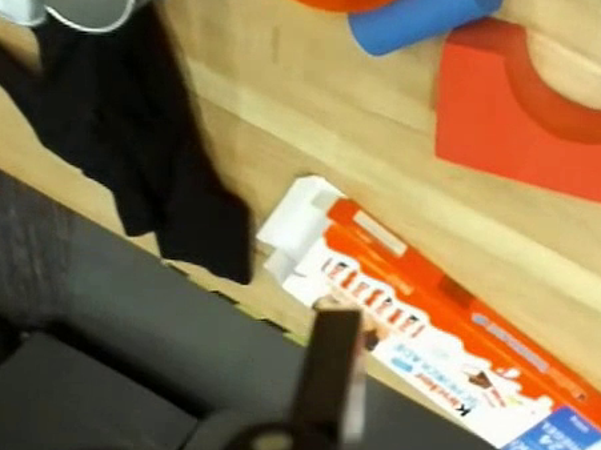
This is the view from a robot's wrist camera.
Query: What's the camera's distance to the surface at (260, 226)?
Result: About 0.704 m.
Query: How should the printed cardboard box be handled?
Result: It should be gripped gently by its sides, as thin cardboard may be crushed and its end flap appears to be open.
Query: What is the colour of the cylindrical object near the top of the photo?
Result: The cylindrical object is blue.
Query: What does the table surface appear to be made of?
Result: Light-coloured wood.
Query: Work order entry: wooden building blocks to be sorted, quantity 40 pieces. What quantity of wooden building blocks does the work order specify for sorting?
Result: The work order specifies 40 pieces.
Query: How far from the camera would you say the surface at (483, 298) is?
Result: It's 0.646 m away.
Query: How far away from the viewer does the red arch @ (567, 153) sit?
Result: Somewhere near 0.500 m.
